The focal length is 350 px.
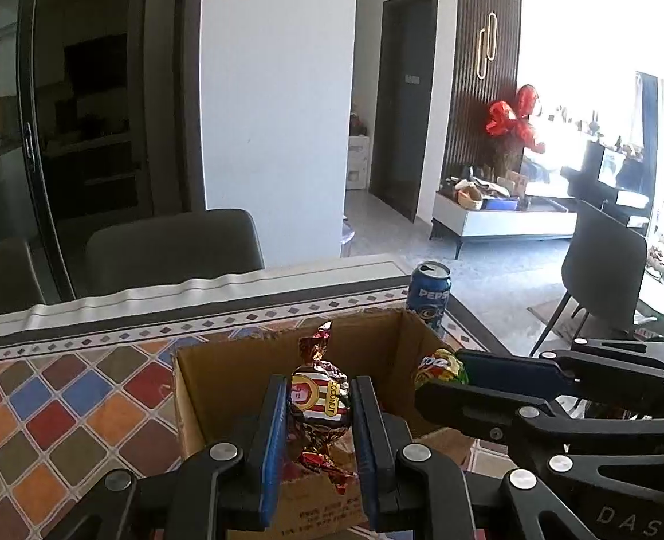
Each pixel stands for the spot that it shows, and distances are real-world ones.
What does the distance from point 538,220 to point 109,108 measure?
3.887 m

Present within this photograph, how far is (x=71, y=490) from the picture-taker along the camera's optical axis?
254 millimetres

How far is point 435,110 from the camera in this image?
7.995 feet

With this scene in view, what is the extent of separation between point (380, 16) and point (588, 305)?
3160mm

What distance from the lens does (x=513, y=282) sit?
2.209m

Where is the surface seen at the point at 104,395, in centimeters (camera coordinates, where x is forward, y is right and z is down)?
(38.5, -31.0, 16.6)

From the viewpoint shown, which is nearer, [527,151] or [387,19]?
[527,151]

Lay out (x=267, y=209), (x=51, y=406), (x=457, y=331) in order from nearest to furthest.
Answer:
(x=51, y=406), (x=457, y=331), (x=267, y=209)

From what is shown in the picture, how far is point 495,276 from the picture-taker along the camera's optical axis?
2.275 metres

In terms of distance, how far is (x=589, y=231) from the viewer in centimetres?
110.9

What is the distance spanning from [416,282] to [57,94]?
11.743ft

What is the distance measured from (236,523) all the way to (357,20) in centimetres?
423.8

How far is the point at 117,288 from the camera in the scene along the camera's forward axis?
61.1 cm

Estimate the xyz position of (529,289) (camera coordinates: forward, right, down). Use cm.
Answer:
(214.5, 135.5, 11.2)

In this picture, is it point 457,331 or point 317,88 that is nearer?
point 457,331

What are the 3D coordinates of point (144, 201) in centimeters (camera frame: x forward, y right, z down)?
(147.9, -87.8, -33.8)

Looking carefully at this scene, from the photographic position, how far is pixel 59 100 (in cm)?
226.7

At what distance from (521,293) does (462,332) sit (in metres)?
1.867

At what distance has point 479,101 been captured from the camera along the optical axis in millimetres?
2275

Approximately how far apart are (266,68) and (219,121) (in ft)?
0.879

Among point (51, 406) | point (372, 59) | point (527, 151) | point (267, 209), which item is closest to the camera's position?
point (51, 406)

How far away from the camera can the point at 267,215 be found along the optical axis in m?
1.449

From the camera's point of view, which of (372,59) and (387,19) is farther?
(372,59)
